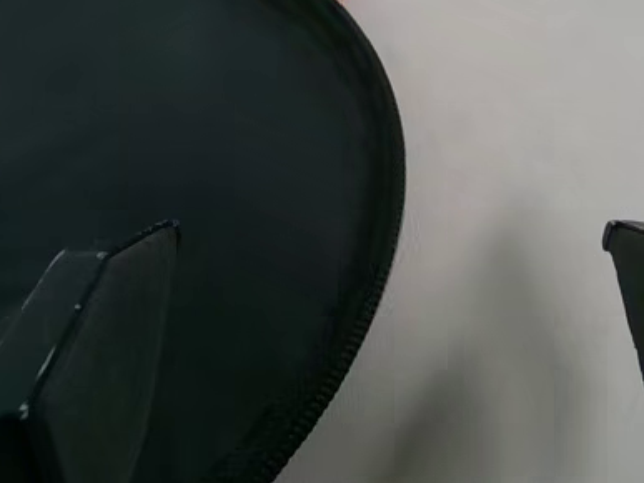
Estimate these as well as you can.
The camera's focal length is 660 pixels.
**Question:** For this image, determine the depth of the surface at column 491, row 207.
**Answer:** Somewhere near 155 mm.

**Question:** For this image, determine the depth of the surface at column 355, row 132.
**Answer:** Somewhere near 152 mm.

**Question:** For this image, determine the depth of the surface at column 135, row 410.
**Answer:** Somewhere near 83 mm.

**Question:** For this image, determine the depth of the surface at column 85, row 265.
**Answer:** Somewhere near 76 mm.

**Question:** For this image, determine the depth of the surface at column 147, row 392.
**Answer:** Somewhere near 89 mm.

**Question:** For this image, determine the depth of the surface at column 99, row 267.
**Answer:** Somewhere near 76 mm.

